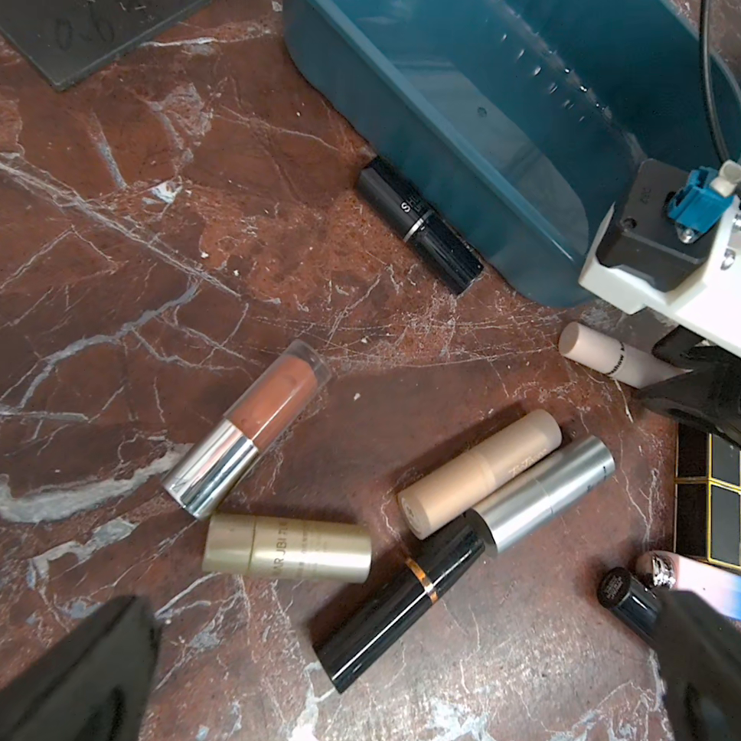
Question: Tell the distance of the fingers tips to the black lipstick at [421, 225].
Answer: 18.6cm

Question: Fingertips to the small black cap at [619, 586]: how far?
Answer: 19.4cm

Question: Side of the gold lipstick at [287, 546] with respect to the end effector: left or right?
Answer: left

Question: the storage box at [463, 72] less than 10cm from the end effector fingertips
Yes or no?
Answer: no

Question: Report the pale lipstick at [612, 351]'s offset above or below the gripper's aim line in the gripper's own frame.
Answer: 4.7cm down

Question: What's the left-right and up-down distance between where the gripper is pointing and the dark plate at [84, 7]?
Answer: 14.9cm to the left / 10.5cm up

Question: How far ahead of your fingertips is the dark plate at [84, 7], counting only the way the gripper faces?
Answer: 21.7cm

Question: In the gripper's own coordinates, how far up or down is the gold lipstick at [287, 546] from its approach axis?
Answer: 7.2cm down

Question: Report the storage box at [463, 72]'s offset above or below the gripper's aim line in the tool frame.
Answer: 7.7cm up

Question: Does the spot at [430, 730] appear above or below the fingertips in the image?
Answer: below

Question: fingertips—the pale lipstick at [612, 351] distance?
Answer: 21.6cm

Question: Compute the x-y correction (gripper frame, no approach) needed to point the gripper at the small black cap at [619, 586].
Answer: 10.5cm to the right / 12.6cm down

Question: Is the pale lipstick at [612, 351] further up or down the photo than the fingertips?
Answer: up

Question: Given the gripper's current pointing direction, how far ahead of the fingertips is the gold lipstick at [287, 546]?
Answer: 7.9cm

